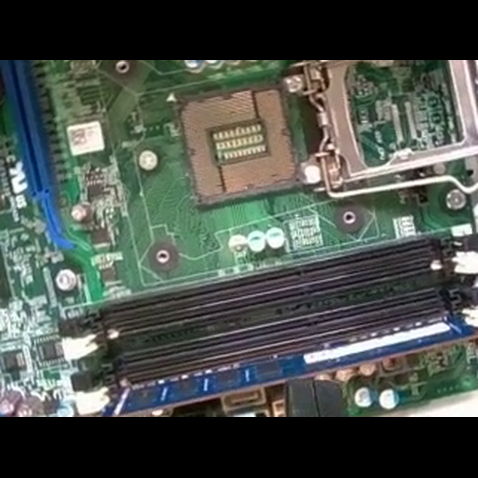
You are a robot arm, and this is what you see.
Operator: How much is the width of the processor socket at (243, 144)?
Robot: approx. 1.5 in
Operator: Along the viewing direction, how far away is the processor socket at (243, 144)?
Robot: approx. 9.0 in
